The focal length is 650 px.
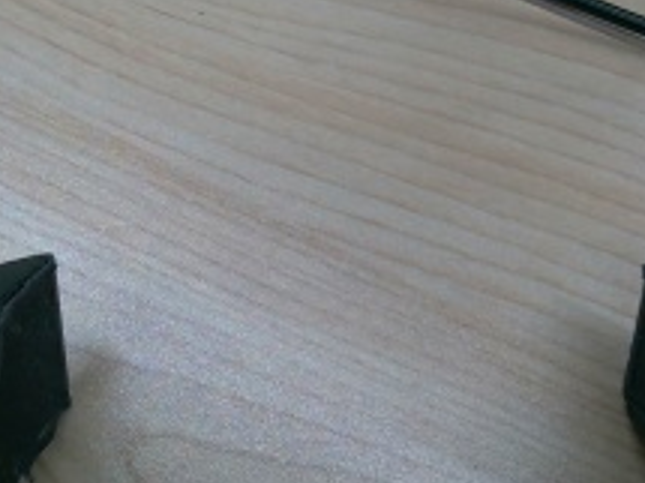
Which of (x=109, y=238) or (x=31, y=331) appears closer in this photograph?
(x=31, y=331)

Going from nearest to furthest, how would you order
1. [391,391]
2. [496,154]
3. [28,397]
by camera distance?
[28,397], [391,391], [496,154]

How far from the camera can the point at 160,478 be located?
0.093 m

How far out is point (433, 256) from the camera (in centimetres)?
11.1

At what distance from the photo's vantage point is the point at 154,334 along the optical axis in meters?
0.103

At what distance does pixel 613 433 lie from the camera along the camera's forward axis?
9.8cm

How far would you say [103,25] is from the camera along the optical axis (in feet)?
0.439

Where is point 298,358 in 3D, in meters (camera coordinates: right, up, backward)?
(-0.004, -0.018, -0.102)

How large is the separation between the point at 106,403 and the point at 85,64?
7.0 centimetres

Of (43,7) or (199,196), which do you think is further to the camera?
(43,7)

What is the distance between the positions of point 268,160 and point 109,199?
2.9cm

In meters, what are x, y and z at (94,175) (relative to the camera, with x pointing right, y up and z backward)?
(-0.042, 0.012, -0.117)

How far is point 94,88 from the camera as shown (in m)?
0.126

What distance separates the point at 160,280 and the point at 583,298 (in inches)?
2.74

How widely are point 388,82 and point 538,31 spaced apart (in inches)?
1.36

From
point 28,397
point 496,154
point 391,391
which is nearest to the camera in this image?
point 28,397

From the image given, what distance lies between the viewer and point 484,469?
9.5 cm

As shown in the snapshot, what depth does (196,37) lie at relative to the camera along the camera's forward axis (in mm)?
133

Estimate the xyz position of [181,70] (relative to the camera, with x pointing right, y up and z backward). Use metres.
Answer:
(-0.028, 0.034, -0.129)

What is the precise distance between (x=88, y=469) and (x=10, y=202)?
0.050 metres

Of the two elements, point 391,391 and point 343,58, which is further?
point 343,58

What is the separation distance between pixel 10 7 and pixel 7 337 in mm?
95

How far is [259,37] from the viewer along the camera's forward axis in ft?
0.438
